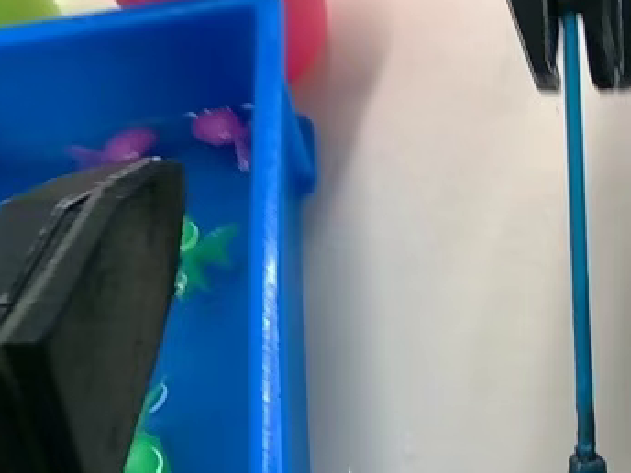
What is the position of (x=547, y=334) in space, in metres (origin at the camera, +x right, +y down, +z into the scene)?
(0.089, 0.038, 0.273)

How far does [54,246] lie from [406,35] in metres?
0.337

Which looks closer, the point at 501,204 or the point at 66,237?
the point at 66,237

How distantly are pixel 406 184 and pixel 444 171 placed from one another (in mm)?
19

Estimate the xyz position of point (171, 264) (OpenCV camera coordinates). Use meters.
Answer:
(-0.018, 0.004, 0.094)

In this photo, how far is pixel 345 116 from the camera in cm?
35.5

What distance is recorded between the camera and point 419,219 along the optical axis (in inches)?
12.38

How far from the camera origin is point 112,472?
0.074 m

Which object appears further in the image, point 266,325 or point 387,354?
point 387,354

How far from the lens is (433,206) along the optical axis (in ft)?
1.040

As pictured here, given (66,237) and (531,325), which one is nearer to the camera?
(66,237)

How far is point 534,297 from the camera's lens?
28.2 centimetres

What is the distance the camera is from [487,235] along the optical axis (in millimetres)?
303

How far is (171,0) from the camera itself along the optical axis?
11.80 inches

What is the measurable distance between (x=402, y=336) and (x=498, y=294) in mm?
42

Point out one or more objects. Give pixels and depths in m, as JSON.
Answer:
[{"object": "shallow blue plastic tub", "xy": [276, 334], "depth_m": 0.212}]

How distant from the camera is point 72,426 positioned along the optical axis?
6.5 centimetres
